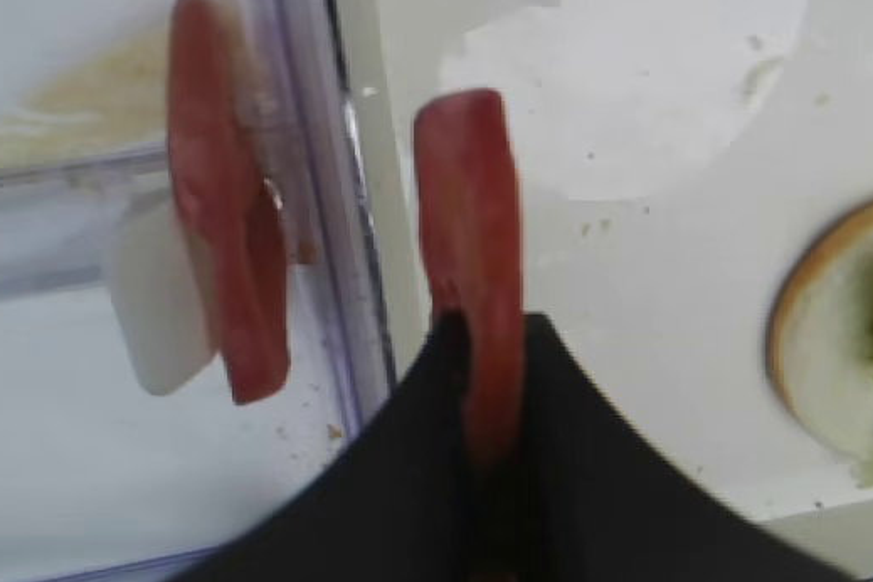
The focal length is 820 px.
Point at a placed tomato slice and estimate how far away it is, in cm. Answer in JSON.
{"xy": [224, 201], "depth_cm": 17.2}
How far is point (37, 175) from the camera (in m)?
0.21
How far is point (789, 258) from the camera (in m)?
0.25
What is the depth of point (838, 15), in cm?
21.9
